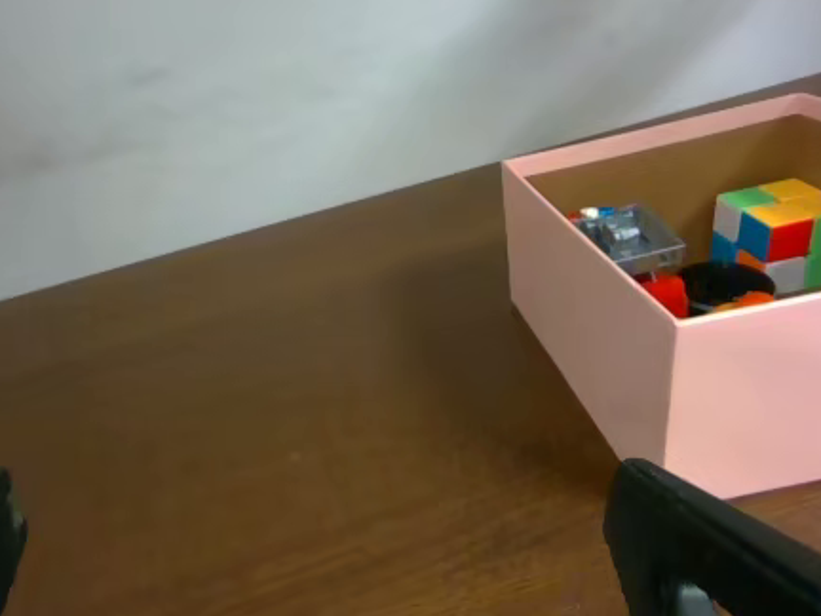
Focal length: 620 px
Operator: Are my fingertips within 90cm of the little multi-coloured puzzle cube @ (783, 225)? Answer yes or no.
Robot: Yes
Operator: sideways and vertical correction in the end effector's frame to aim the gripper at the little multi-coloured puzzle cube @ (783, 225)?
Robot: Right: 26.5cm, down: 5.4cm
